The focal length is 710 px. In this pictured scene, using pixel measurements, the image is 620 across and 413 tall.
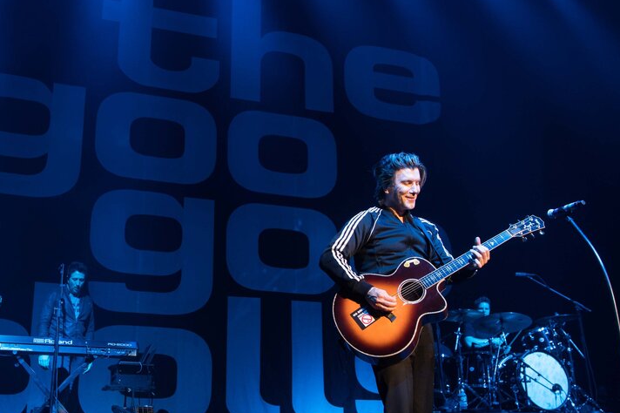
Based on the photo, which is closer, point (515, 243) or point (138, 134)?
point (138, 134)

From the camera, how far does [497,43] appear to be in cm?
1166

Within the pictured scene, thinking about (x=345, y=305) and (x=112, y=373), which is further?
(x=112, y=373)

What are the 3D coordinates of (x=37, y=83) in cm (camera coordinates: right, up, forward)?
(-344, 156, 865)

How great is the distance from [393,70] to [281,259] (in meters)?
3.50

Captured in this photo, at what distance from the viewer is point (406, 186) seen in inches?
151

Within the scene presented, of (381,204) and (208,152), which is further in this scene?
(208,152)

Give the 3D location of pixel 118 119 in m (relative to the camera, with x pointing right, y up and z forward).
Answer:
(-2.47, 1.12, 8.94)

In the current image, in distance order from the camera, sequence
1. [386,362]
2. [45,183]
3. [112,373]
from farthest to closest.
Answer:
1. [45,183]
2. [112,373]
3. [386,362]

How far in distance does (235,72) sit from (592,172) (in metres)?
5.74

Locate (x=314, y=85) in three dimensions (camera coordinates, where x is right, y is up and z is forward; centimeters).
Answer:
(5, 173, 1026)

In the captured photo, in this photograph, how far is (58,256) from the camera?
27.1 ft

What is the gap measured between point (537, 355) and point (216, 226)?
427 centimetres

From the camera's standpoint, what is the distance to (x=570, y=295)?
440 inches

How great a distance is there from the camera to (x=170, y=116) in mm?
9226

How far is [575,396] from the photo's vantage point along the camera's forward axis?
9.05m

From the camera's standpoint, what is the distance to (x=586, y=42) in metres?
11.6

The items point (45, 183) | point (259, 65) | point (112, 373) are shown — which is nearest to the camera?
point (112, 373)

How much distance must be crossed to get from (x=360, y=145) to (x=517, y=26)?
3490 millimetres

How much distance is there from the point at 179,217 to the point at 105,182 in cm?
104

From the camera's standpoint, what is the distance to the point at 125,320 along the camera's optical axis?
8377 mm

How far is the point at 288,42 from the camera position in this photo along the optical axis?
10.3 m

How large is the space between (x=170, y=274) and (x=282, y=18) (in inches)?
162
